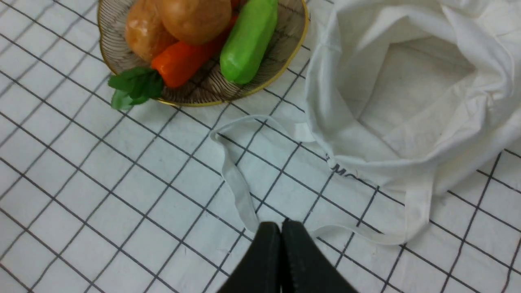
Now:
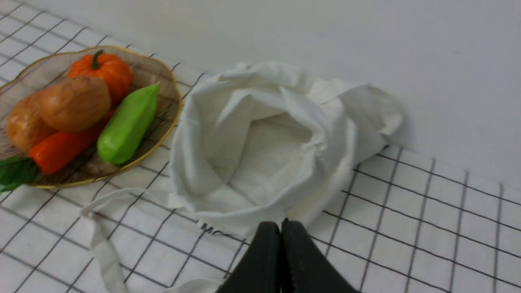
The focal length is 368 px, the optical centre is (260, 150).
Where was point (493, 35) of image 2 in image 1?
out of view
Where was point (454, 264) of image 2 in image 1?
out of view
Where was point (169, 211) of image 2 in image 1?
[296, 144]
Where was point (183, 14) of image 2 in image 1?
out of view
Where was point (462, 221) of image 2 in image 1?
out of view
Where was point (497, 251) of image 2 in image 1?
out of view
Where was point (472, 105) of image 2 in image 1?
out of view
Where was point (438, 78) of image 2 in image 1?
out of view
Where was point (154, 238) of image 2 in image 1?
[282, 171]
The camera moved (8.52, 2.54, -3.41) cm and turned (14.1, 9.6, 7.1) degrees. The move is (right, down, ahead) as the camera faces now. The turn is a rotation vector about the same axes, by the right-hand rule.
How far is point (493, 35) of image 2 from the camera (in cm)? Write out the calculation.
In image 1: out of view, so can't triangulate
Depth by eye ≈ 35.4 cm
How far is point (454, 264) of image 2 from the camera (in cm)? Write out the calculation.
In image 1: out of view, so can't triangulate
Depth by eye ≈ 44.2 cm
